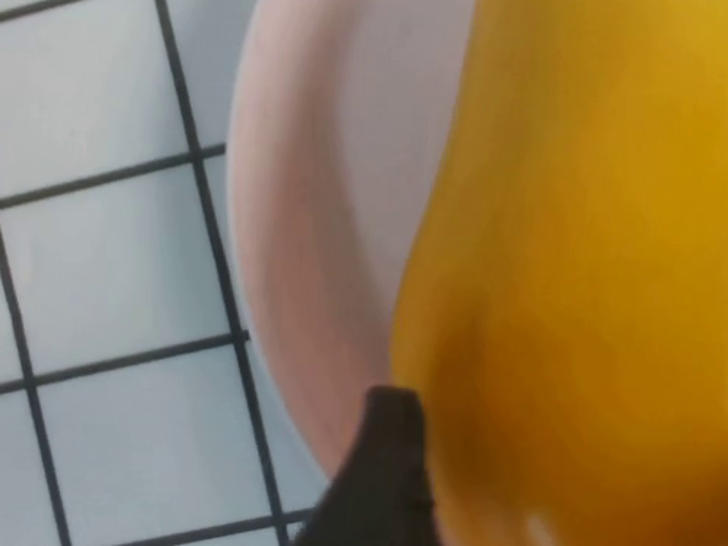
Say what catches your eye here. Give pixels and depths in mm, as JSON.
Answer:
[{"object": "pink plate", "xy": [328, 201], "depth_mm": 183}]

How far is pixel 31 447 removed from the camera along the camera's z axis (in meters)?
0.197

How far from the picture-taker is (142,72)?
19.5cm

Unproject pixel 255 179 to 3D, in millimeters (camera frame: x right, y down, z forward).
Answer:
(-21, -18, 173)

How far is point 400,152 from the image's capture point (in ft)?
0.607

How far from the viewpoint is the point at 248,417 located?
7.52 inches

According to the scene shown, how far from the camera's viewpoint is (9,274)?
19.9 centimetres

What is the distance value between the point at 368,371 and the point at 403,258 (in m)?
0.024

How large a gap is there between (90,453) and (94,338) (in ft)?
0.083

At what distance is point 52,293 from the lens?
7.76 inches

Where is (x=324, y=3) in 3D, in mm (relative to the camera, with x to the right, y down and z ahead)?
(-8, -54, 178)

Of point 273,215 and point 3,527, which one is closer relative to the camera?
point 273,215

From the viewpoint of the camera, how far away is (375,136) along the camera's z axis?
185 mm

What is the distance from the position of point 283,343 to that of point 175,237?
4.0 cm

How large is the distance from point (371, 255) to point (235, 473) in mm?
56

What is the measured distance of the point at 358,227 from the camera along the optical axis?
0.185 m

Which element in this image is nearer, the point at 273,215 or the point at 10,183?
the point at 273,215
